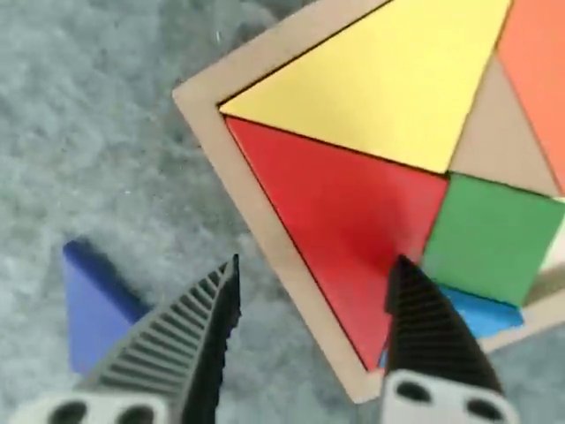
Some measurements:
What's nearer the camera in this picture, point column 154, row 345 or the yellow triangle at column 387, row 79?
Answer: point column 154, row 345
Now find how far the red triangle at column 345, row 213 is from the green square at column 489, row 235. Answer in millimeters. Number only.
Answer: 43
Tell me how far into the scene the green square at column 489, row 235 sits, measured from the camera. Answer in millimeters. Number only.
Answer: 119
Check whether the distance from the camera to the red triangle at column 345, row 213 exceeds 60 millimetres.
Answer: Yes.
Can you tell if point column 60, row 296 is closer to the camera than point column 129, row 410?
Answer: No.
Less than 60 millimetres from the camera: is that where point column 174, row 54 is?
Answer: No.
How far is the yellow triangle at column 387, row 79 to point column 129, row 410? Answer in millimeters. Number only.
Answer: 99
